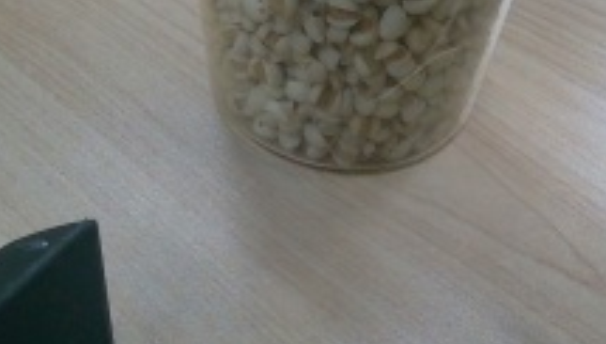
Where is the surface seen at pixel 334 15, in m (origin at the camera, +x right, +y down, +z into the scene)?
(0.006, -0.028, 0.111)

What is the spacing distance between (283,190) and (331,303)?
0.030 metres

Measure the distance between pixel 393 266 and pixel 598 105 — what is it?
0.078 metres

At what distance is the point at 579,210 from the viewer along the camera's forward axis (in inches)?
5.58

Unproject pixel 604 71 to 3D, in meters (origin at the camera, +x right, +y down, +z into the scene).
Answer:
(0.086, -0.029, 0.170)

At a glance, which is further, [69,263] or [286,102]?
[286,102]

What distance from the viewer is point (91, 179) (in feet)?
0.473

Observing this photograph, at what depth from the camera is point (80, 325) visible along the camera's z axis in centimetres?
8.1

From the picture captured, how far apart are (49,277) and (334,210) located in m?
0.076

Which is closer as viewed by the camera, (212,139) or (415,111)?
(415,111)

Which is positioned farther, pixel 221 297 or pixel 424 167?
pixel 424 167

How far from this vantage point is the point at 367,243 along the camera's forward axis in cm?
13.5

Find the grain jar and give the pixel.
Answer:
(370,7)

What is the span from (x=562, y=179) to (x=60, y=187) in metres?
0.119

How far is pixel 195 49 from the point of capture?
0.560ft

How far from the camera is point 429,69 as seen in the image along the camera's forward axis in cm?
12.3

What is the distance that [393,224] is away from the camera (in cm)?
13.8

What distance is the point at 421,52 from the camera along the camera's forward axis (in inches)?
4.65
